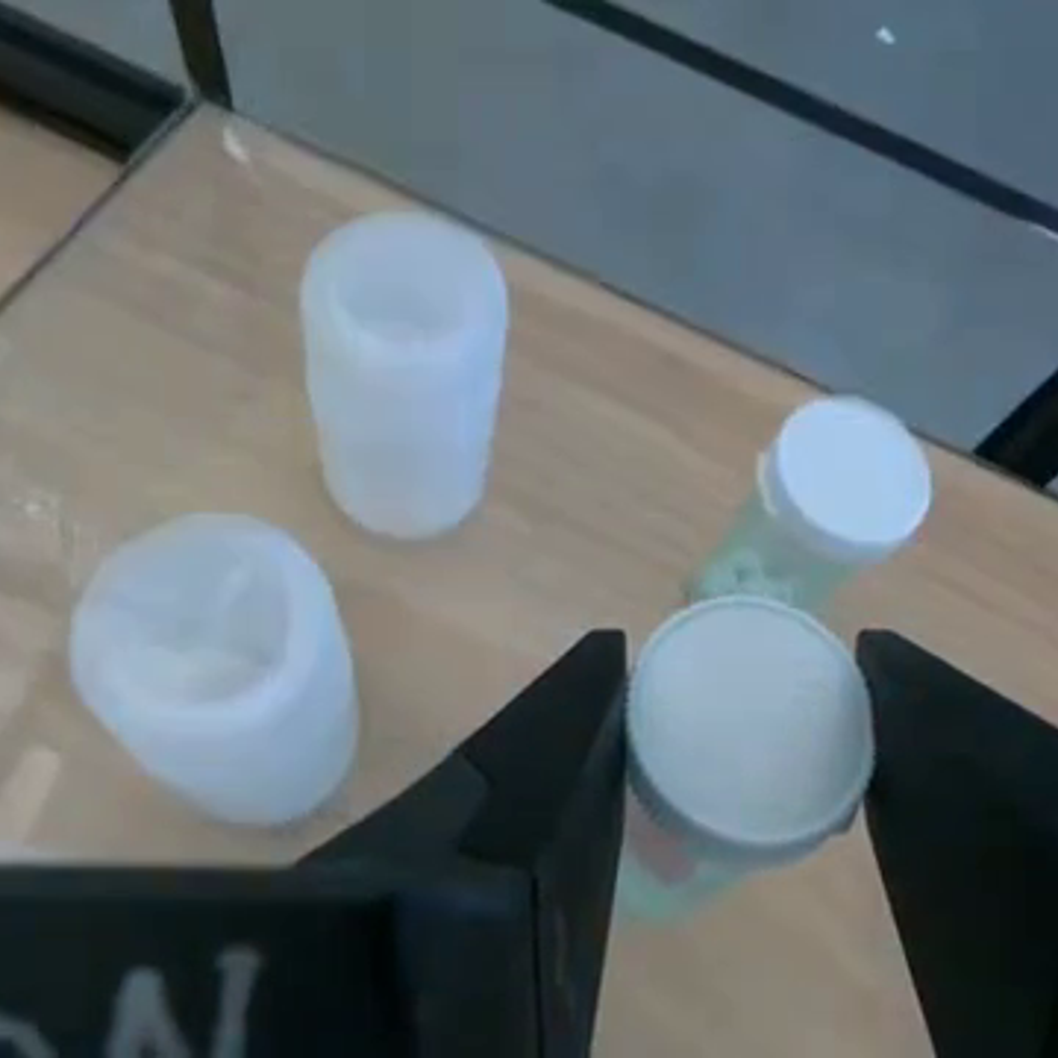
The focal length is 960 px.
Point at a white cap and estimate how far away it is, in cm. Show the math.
Location: (844, 483)
Opposite edges: (785, 425), (912, 530)
Apparent size = √((912 - 785)² + (530 - 425)²) = 165 px
Actual size ≈ 2.5 cm
Depth = focal length × actual size / apparent size = 960 × 2.5 / 165 = 14.5 cm
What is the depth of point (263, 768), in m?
0.128
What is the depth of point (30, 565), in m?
0.173
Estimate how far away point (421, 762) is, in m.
0.173
